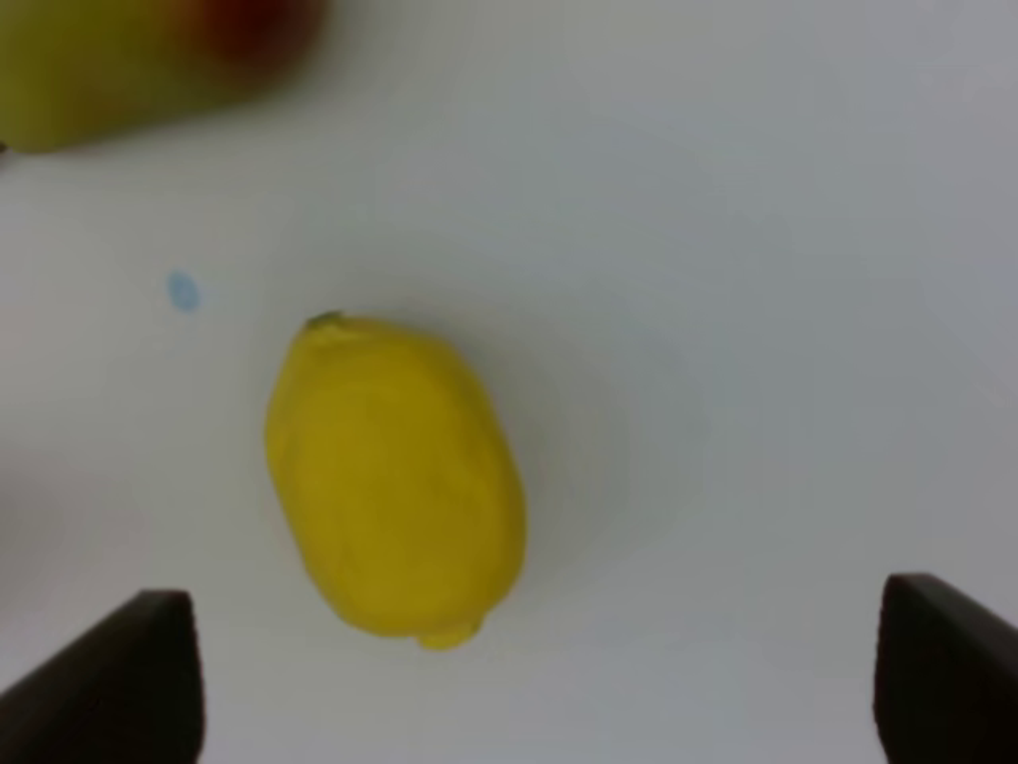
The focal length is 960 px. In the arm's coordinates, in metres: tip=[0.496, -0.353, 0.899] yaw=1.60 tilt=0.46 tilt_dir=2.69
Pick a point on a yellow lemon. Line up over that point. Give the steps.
Yellow lemon: pixel (395, 479)
Where the gripper would land: (424, 527)
Error right in the picture ≈ -0.007 m
Error up in the picture ≈ 0.011 m
Picture right, in the arm's axes = (cos(yaw), sin(yaw)) = (cos(1.60), sin(1.60)) = (-0.029, 1.000)
Picture up, in the arm's axes = (-sin(yaw), cos(yaw)) = (-1.000, -0.029)
Move = error right × picture right + error up × picture up = -0.007 × (-0.029, 1.000) + 0.011 × (-1.000, -0.029) = (-0.011, -0.007) m
Goal = tip + move = (0.496, -0.353) + (-0.011, -0.007) = (0.485, -0.360) m
Distance to move = √((-0.011)² + (-0.007)²) = 0.013 m
Lined up before moving (within 0.02 m)? 0.013 < 0.02, so yes
